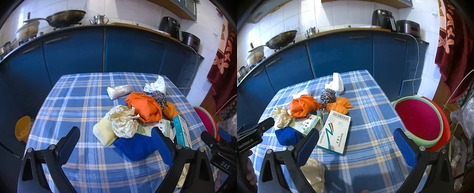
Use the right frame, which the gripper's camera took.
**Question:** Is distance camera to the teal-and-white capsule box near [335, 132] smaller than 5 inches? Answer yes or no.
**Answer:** no

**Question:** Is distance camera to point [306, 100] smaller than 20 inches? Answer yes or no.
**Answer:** yes

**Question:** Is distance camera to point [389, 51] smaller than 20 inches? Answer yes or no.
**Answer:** no

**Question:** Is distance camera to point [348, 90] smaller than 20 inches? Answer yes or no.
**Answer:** yes

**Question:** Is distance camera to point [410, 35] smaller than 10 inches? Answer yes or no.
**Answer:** no

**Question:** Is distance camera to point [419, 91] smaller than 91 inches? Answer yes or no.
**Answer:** yes

